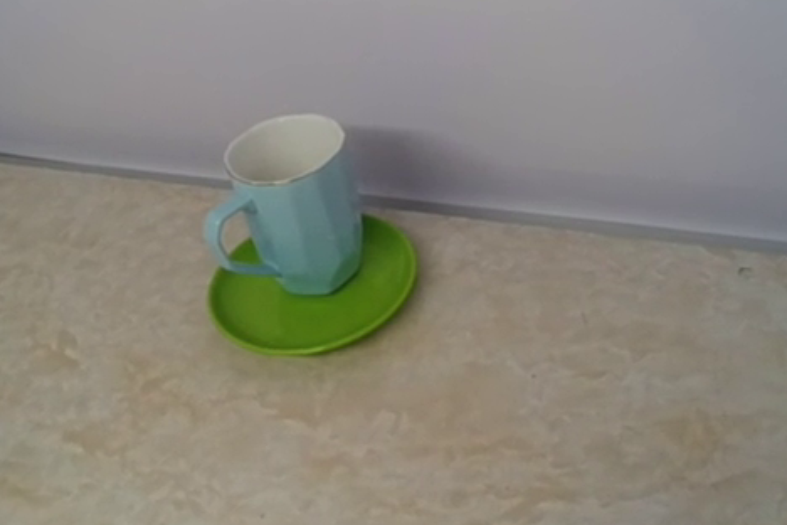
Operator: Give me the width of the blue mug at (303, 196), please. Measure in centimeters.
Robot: Roughly 9.6 cm.
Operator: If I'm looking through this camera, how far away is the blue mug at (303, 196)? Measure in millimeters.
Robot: Somewhere near 541 mm.
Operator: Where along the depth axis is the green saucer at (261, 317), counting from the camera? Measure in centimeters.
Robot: Somewhere near 60.0 cm.
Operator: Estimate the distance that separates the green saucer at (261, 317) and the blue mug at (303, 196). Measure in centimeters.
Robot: Best guess: 10.9 cm.
